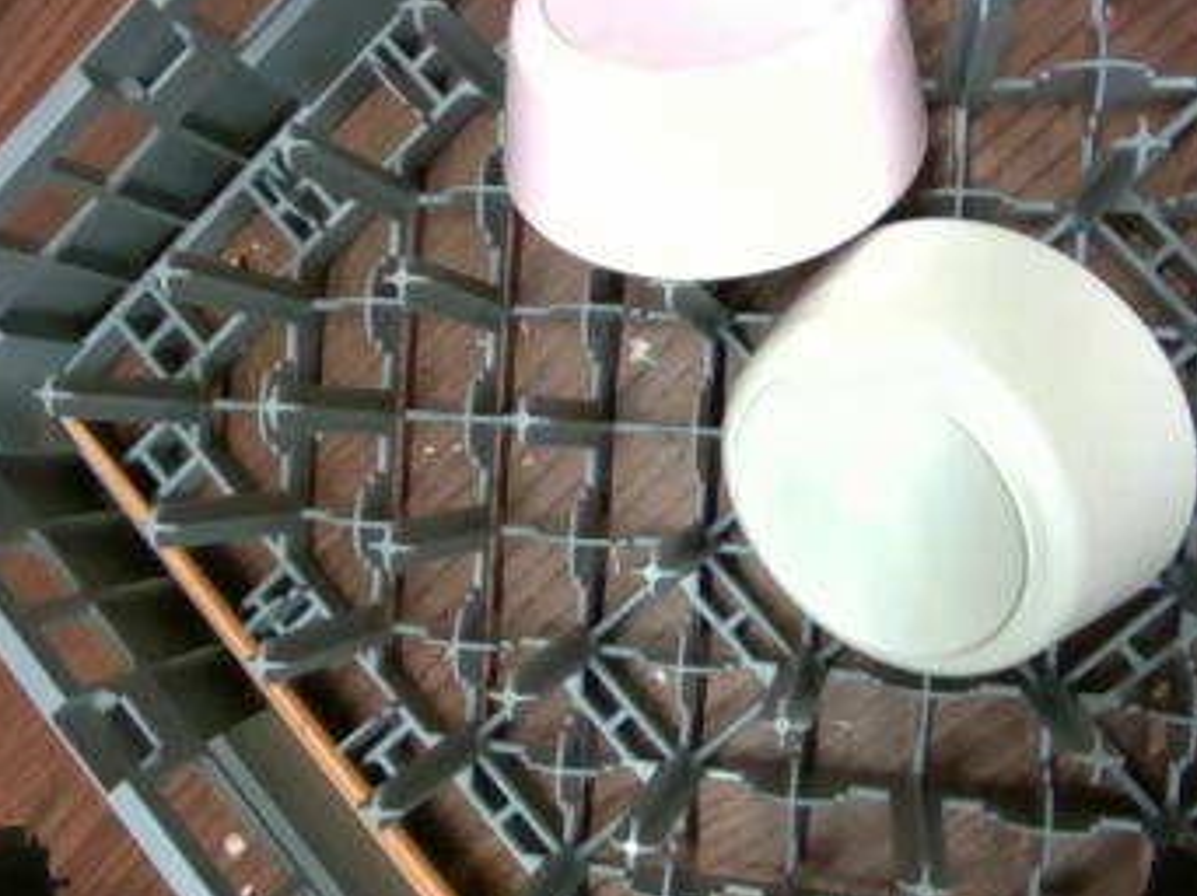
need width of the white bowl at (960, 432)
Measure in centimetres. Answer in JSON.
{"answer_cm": 10.6}
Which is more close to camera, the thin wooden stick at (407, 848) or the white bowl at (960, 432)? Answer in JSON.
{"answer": "white bowl"}
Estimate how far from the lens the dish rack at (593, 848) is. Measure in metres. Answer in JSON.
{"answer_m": 0.388}
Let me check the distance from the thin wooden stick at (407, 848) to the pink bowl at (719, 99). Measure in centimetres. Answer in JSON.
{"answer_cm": 26.3}
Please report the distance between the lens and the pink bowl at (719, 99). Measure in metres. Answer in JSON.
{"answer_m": 0.264}
